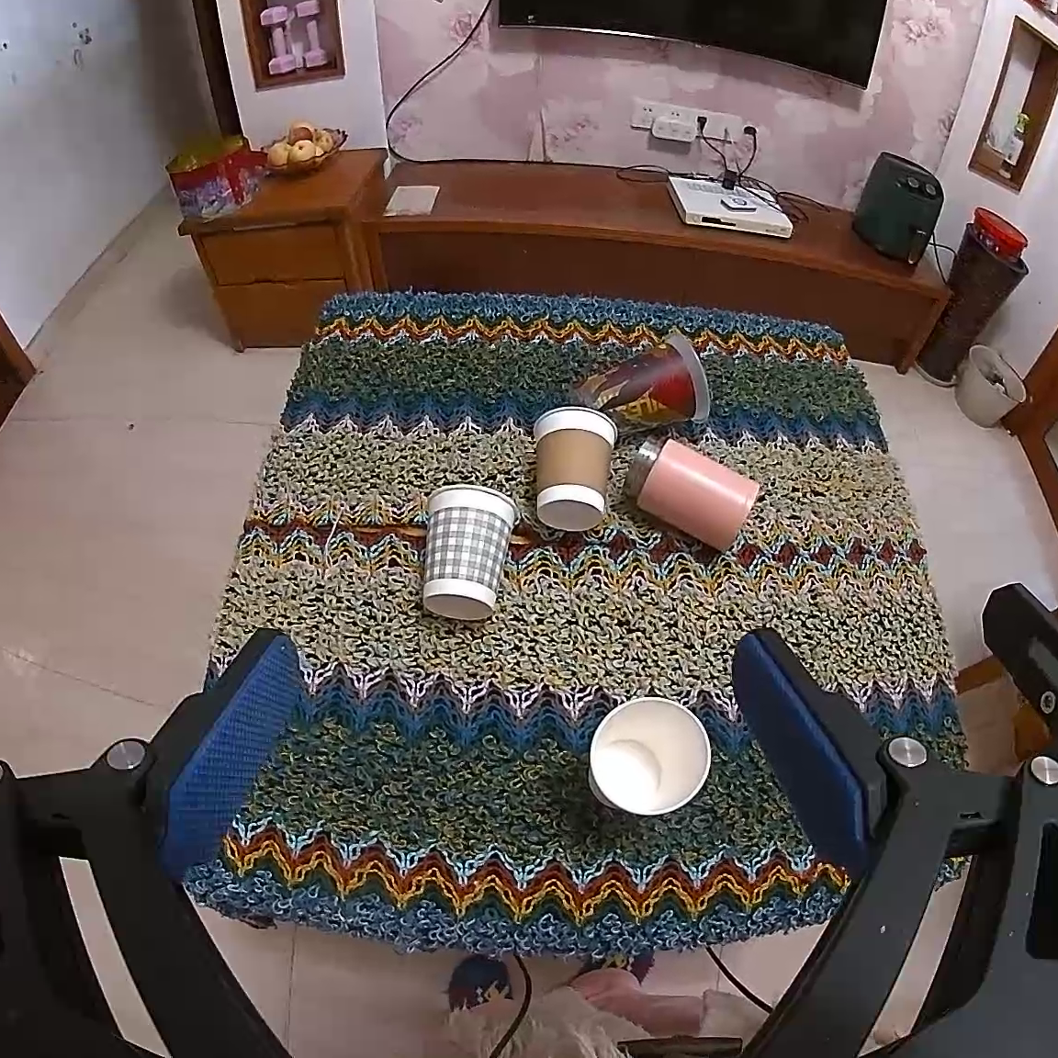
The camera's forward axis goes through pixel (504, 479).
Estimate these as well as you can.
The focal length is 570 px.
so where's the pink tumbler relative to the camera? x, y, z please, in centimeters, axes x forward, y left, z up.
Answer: 43.2, -14.3, -1.3
